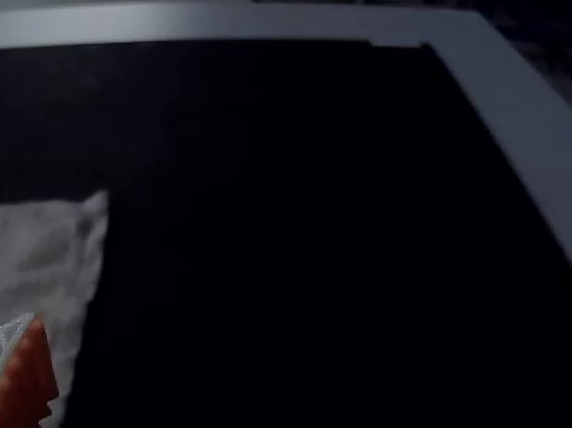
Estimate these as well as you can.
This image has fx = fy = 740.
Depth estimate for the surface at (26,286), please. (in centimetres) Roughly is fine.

It's roughly 43 cm from the lens.

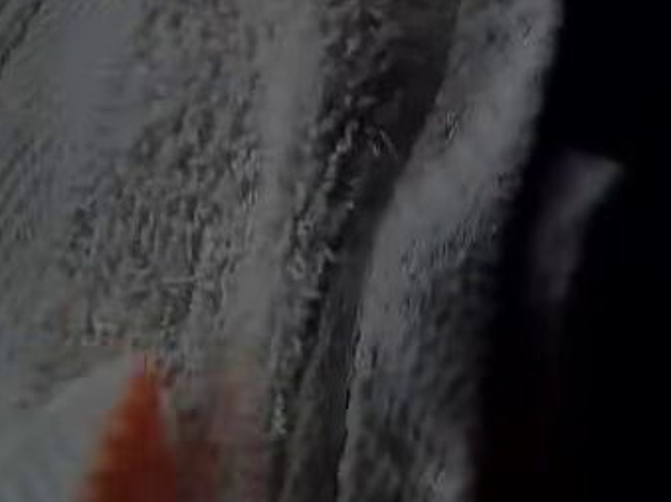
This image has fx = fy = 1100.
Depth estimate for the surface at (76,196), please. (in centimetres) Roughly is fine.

It's roughly 13 cm from the lens.

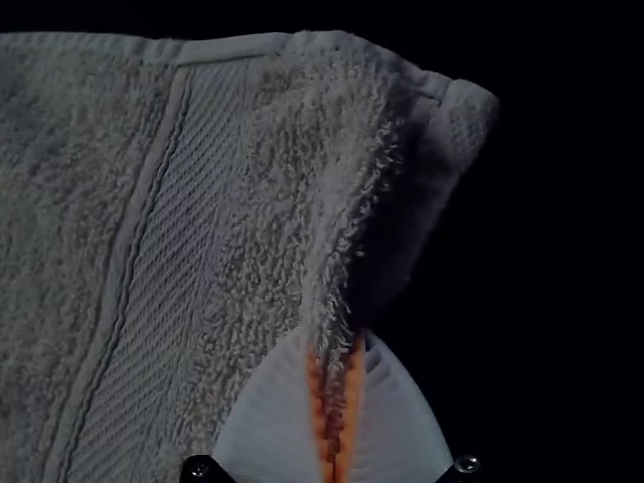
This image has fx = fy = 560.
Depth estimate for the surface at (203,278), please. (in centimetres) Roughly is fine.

It's roughly 13 cm from the lens.

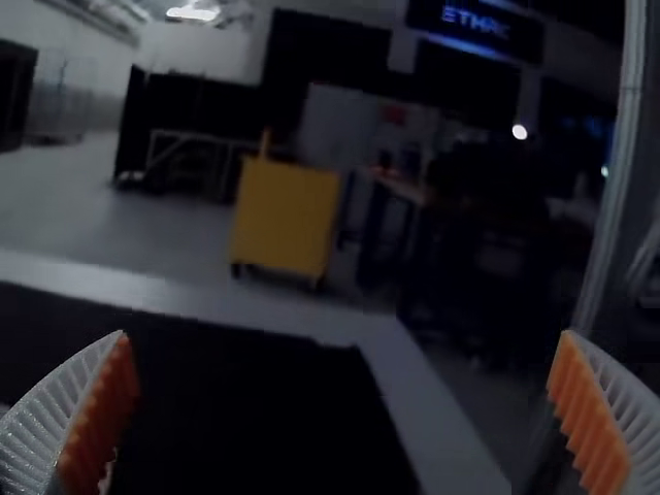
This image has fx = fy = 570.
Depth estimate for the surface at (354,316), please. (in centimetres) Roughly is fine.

It's roughly 121 cm from the lens.

